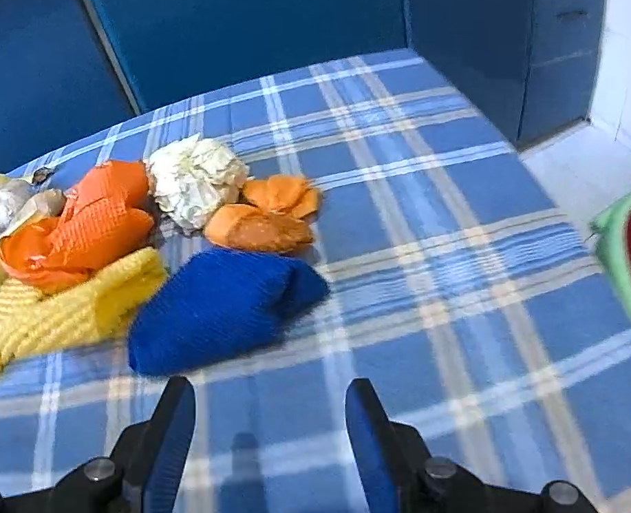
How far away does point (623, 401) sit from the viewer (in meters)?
0.143

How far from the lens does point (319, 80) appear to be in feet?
1.165

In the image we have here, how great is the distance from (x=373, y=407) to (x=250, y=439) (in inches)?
3.19

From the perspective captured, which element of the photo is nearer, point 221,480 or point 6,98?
point 221,480

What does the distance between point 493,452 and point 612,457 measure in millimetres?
57

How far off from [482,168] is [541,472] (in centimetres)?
18.1

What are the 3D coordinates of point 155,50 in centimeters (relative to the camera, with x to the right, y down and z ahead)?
(-20.6, -28.0, 48.9)

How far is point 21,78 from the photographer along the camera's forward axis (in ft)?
1.354

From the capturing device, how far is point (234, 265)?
184 millimetres

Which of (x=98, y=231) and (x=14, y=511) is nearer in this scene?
(x=14, y=511)

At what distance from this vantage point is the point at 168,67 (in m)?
0.514

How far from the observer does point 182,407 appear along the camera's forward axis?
10.4 centimetres

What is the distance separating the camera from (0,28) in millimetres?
355

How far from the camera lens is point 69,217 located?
235mm

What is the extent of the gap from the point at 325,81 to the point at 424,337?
260 millimetres

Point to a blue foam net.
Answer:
[224,317]

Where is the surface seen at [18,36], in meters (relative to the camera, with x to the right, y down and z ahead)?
(-0.357, -0.283, 0.376)
